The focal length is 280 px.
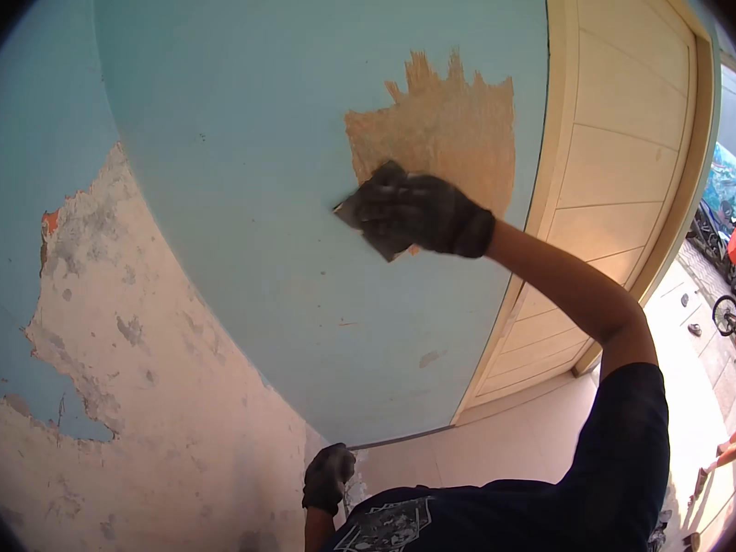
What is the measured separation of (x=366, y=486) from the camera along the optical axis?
3.981 ft

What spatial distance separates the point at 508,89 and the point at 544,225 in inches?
15.25

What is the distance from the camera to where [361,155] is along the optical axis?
0.345 meters

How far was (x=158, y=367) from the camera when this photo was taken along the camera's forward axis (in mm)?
291

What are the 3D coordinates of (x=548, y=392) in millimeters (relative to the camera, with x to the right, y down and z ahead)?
(1235, 794, 1531)

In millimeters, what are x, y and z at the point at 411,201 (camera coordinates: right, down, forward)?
(59, -101, 373)

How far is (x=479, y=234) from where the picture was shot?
0.350 metres

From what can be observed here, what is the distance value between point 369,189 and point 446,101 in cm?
16.1

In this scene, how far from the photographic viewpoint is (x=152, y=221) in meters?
0.330

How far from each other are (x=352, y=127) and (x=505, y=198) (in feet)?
0.888

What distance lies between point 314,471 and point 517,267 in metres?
0.517

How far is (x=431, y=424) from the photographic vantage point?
3.892 feet

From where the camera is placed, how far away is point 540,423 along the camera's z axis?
1.697 meters

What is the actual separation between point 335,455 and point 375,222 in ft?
1.492

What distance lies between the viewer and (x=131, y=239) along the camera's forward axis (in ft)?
0.912

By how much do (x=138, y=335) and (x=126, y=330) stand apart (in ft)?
0.072

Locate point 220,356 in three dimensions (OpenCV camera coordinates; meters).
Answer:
(-0.283, 0.153, 0.475)

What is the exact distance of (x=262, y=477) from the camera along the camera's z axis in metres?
0.479
